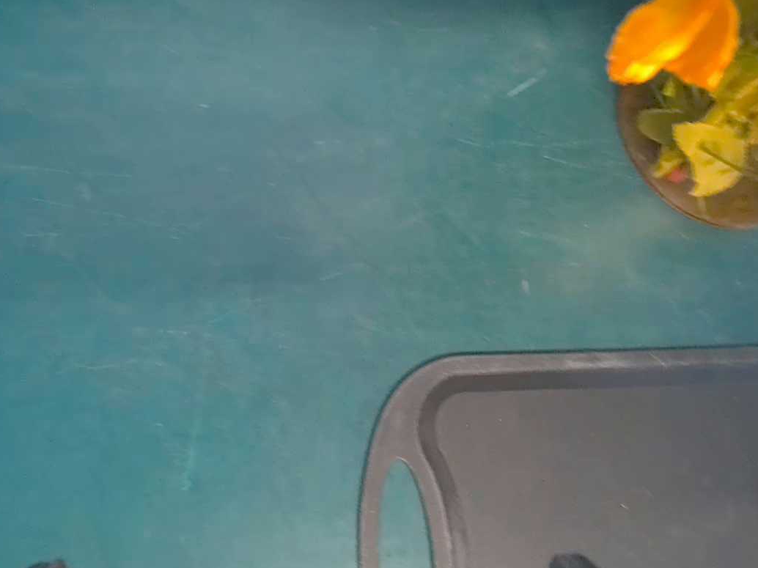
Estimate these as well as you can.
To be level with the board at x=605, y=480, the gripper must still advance 0.135 m.
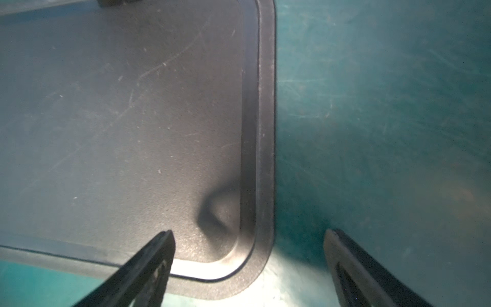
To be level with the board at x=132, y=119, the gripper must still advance 0.058 m.
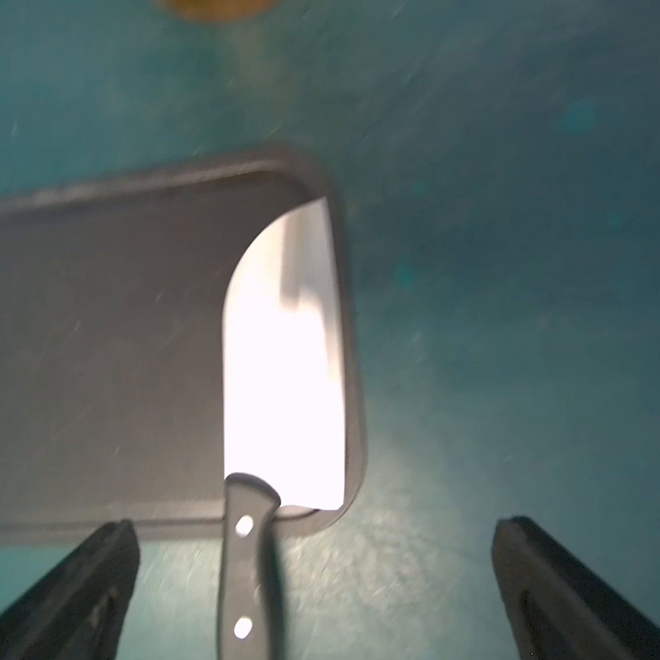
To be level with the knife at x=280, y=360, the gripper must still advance 0.132 m.
